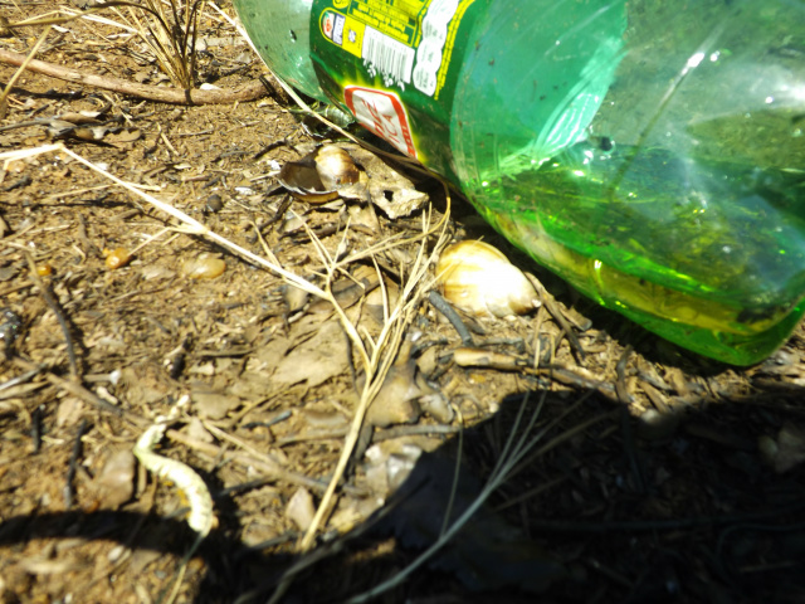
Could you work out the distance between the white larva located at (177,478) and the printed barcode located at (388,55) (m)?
0.160
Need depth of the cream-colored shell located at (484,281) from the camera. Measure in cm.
20.8
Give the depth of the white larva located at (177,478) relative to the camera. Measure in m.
0.160
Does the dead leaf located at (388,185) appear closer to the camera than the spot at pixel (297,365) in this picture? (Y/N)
N
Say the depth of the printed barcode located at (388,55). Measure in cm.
22.3
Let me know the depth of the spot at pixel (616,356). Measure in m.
0.200
